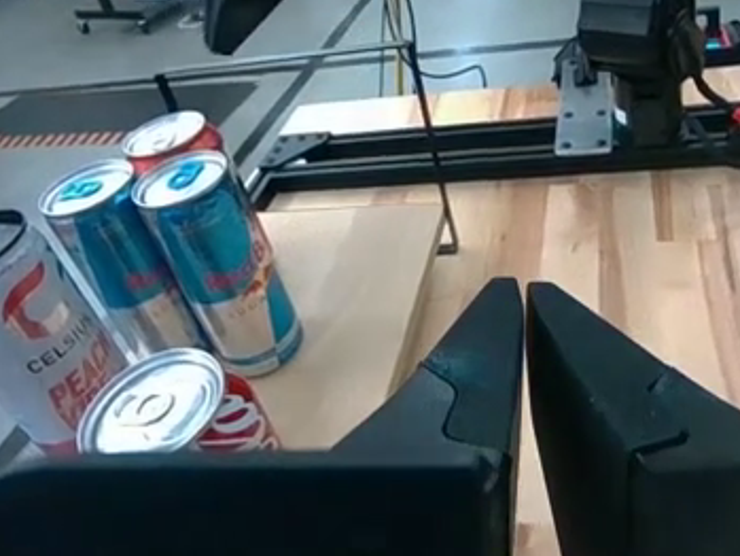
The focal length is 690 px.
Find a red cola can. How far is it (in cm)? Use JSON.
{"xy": [172, 406], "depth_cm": 25.1}
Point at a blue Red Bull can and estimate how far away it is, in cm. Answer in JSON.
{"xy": [202, 217], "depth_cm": 35.9}
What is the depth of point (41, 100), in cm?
335.9
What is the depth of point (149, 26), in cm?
399.5
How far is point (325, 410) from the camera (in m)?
0.392
